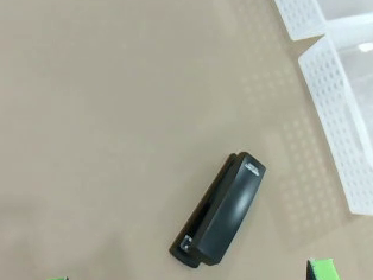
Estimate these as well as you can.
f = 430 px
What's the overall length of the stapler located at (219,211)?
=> 4.7 in
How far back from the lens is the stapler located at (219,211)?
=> 14.8 in
